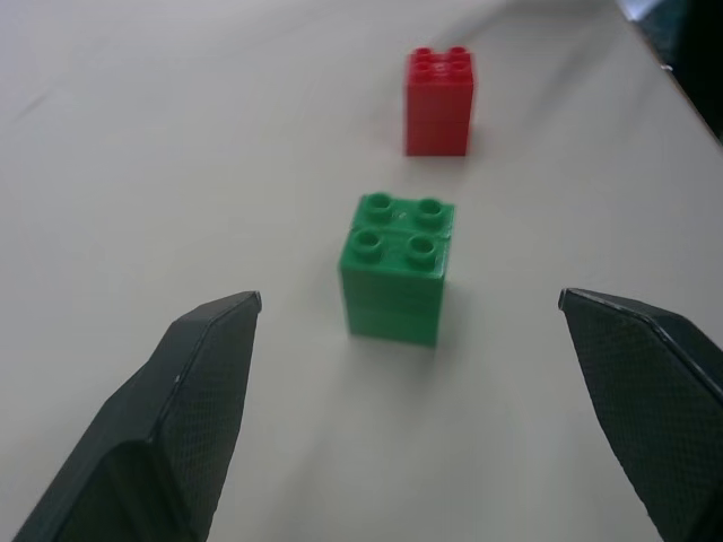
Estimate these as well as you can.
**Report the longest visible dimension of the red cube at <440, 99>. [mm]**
47

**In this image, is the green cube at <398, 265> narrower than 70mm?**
yes

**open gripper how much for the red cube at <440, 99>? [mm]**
29

